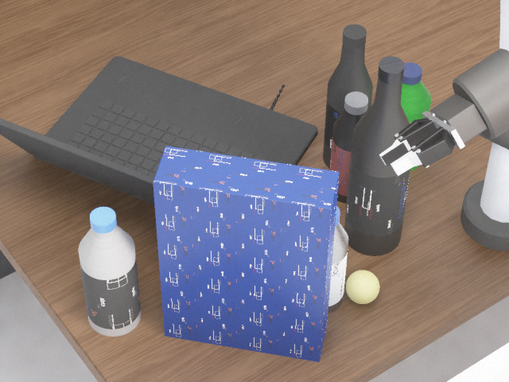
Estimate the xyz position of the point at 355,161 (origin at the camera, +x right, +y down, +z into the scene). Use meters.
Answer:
(0.125, -0.037, 1.570)

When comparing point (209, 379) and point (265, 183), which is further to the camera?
point (209, 379)

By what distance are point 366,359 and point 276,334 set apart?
0.119 m

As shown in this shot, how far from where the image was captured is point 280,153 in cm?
178.3

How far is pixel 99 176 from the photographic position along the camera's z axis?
1.688 meters

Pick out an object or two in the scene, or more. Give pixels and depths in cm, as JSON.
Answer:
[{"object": "box", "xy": [245, 251], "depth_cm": 143.2}, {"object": "laptop", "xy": [152, 120], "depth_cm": 182.5}]

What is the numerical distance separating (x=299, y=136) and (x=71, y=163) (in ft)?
1.097

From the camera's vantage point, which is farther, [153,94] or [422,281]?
[153,94]

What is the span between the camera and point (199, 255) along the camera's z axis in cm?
145.3

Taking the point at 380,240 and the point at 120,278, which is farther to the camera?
the point at 380,240

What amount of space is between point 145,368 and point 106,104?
1.506 feet

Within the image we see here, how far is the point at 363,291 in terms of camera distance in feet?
5.218

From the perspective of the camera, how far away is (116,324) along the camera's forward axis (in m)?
1.565

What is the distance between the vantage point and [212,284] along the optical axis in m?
1.488

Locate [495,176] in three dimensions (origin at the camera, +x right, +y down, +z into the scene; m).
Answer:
(0.306, -0.019, 1.622)

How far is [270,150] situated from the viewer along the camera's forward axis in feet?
5.863

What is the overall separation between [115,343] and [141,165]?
293mm

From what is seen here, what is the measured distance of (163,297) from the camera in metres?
1.525
